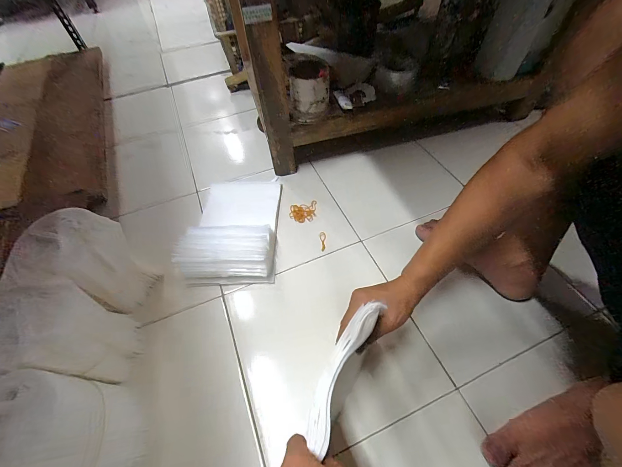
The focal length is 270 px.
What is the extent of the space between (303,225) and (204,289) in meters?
0.240

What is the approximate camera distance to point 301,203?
2.090 feet

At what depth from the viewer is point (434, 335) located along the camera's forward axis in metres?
0.474

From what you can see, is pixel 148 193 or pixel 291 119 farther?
pixel 148 193

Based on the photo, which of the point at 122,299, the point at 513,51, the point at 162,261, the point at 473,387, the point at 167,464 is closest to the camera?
the point at 167,464

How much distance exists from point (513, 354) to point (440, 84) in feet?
1.948

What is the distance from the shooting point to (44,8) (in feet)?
6.010

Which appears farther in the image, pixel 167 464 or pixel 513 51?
pixel 513 51

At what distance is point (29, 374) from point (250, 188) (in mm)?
482

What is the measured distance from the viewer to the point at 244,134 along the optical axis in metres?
0.852

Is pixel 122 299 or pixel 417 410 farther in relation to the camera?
pixel 122 299

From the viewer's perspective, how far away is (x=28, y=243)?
1.349 feet

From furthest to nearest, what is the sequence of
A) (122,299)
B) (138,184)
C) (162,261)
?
(138,184) > (162,261) > (122,299)

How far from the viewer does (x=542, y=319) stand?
0.462 meters

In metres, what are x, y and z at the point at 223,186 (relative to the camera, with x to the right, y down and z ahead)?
(-0.216, -0.115, 0.671)

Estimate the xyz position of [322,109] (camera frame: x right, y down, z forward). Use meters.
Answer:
(0.025, -0.269, 0.595)

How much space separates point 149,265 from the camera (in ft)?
1.789

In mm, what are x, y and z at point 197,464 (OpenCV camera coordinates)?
(-160, 326, 386)

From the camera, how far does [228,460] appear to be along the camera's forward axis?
15.48 inches

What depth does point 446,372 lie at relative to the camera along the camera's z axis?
1.429ft

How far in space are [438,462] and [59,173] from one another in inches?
42.93

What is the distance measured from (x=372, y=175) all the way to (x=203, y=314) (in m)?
0.549

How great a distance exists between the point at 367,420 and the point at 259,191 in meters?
0.509
